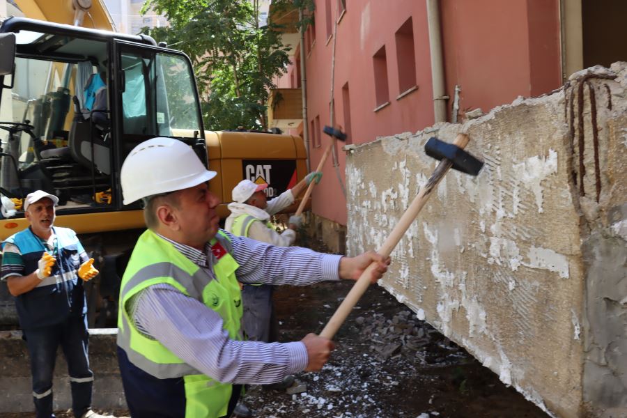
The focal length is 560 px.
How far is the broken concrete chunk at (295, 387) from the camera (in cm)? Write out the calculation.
Opposite edges: (286, 389), (307, 389)
Actual size: about 17.4 cm
Apparent size = 307 - 286 = 21 px
Distance = focal length * actual size / apparent size = 560 * 17.4 / 21 = 464.0 cm
